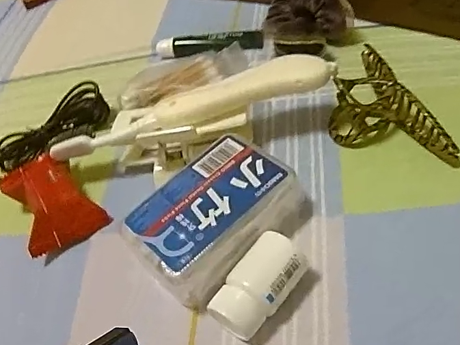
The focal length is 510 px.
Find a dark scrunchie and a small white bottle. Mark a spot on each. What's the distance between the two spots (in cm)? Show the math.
Dark scrunchie: pixel (307, 19), depth: about 35.0 cm
Small white bottle: pixel (259, 287), depth: about 22.7 cm
Difference across the image: about 17.3 cm
Depth difference = 35.0 - 22.7 = 12.3 cm
Straight-line distance = sqrt(difference across the image^2 + depth difference^2) = sqrt(17.3^2 + 12.3^2) = 21.2 cm
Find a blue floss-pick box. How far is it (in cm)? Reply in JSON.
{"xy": [210, 222], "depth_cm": 24.4}
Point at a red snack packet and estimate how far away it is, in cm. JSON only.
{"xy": [54, 204], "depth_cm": 27.6}
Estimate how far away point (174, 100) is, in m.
0.288
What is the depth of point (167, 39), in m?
0.381
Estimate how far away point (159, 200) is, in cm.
25.8
